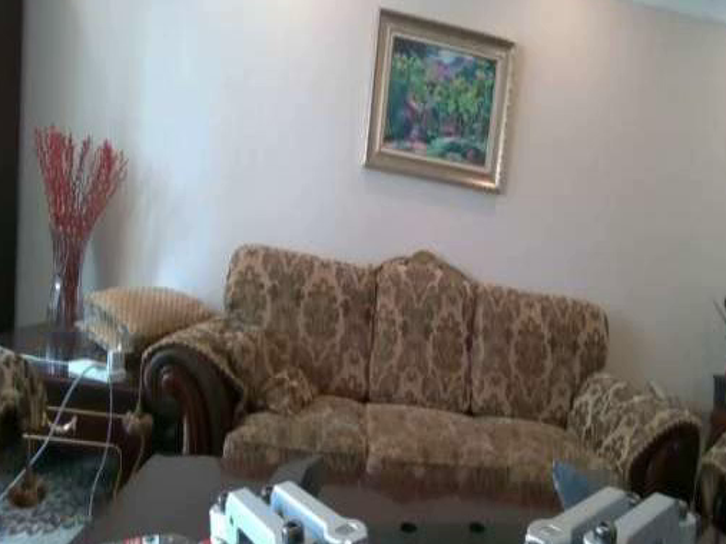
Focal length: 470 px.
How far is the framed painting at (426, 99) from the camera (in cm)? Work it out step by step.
Physical size ≈ 76.9 cm
Edge pixels: (373, 94), (507, 107)
Size in pixels = √((507 − 373)² + (107 − 94)²) = 135 px
Depth = focal length × physical size / size in pixels = 470 × 76.9 / 135 = 267.7 cm
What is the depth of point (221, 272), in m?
2.57
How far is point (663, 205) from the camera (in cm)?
284.4
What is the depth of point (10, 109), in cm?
232.4
